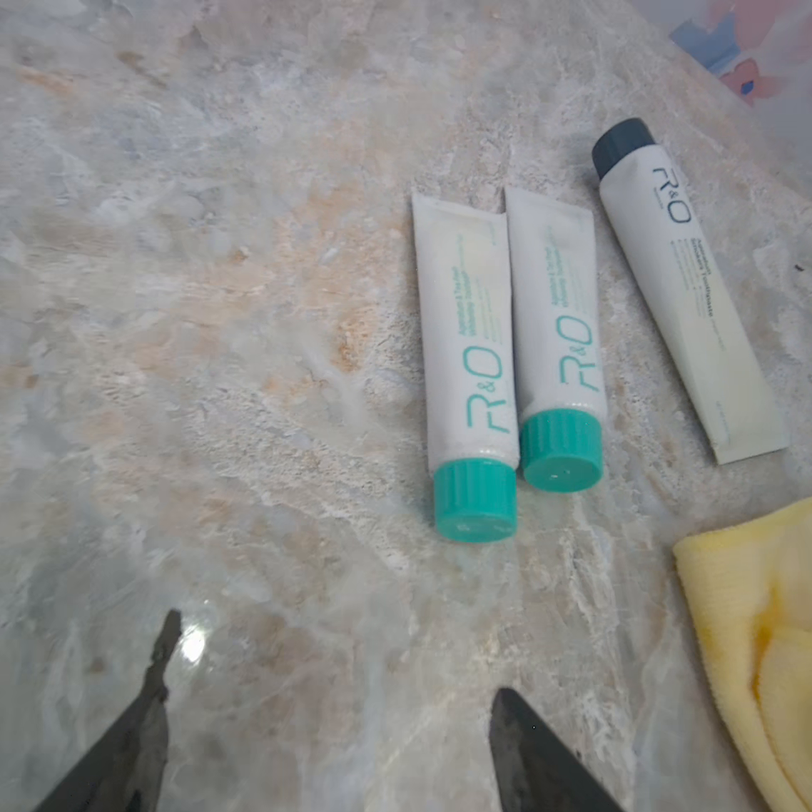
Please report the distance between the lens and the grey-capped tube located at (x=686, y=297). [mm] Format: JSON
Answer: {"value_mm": 230}
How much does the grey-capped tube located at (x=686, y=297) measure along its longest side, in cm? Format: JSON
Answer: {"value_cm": 17.4}
